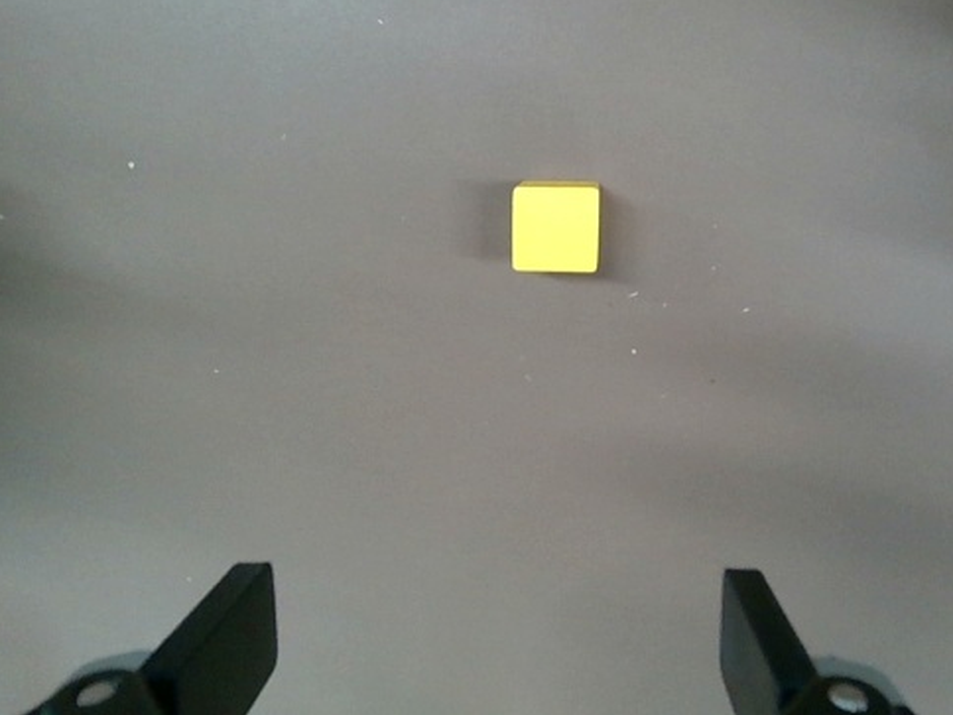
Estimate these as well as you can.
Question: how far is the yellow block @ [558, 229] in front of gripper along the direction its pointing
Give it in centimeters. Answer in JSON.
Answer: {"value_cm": 29.5}

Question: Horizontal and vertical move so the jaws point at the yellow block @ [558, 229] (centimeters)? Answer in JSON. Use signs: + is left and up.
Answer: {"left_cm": -1.5, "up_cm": 7.4}

